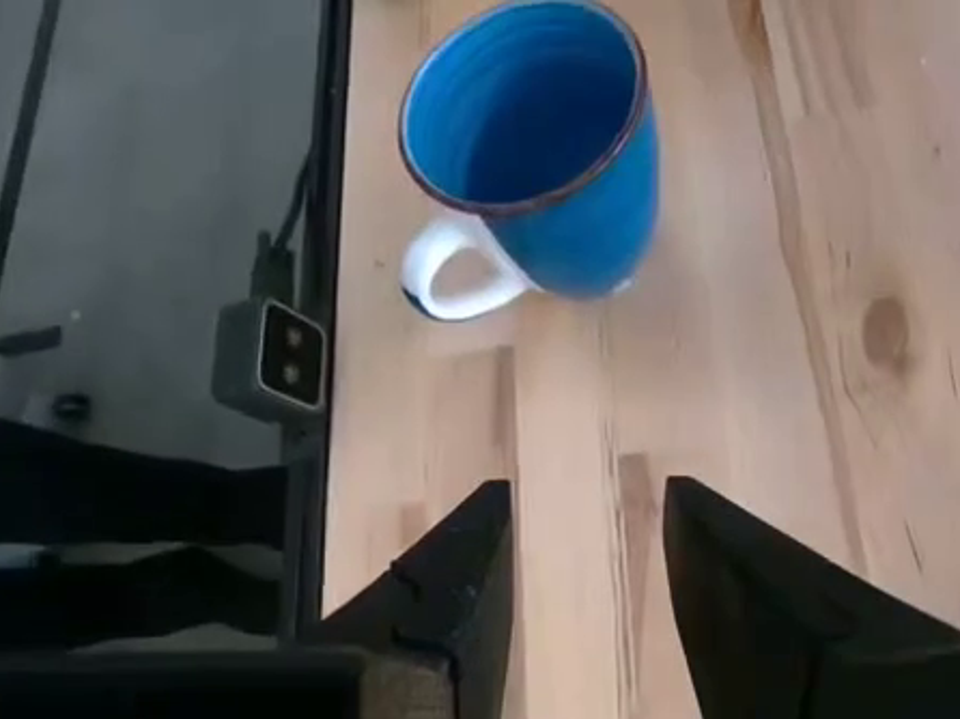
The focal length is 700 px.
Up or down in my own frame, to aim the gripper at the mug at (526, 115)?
up
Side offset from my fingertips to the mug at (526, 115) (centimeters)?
left by 1.2 centimeters
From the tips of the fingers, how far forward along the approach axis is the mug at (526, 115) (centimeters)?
21.0 centimeters
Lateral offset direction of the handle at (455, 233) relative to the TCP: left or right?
left
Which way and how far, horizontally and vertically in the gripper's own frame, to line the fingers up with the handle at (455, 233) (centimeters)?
left by 3.7 centimeters; up by 2.1 centimeters
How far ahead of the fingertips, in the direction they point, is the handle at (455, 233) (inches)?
6.2 inches
